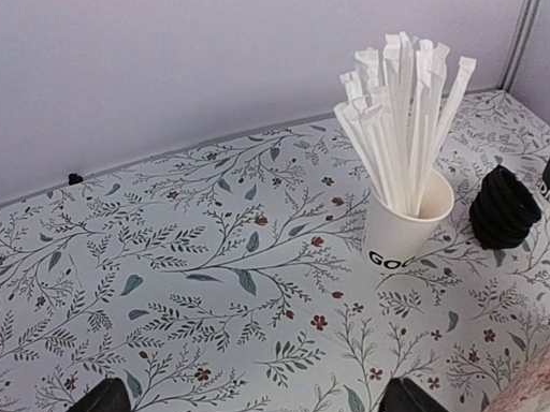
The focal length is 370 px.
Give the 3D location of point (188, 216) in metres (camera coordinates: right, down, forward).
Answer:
(-0.109, 0.013, 0.454)

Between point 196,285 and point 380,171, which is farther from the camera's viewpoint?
point 196,285

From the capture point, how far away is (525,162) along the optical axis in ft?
1.847

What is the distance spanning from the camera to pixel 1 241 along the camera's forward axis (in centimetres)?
41.2

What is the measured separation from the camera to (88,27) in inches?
15.05

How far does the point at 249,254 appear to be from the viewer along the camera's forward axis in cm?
41.6

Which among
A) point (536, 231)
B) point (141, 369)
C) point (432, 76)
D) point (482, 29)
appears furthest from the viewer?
point (482, 29)

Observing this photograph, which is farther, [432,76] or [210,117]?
[210,117]

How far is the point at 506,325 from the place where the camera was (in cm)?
35.1

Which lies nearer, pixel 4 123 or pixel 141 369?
pixel 141 369

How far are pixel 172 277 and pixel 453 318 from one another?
318 mm

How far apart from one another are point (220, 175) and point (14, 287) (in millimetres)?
318

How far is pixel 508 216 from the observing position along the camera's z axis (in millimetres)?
380

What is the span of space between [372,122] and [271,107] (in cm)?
34.7

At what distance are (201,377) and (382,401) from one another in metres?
0.174

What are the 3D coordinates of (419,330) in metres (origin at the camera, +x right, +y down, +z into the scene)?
(0.154, 0.131, 0.352)

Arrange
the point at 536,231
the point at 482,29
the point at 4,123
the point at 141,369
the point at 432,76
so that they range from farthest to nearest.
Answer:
the point at 482,29 > the point at 536,231 > the point at 4,123 > the point at 141,369 > the point at 432,76

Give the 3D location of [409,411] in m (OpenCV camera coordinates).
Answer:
(0.034, 0.050, 0.076)

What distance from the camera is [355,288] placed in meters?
0.388

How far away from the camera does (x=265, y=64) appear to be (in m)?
0.532

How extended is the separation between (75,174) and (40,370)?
1.030 feet

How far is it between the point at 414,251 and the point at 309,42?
14.12 inches

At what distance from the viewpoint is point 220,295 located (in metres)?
0.378
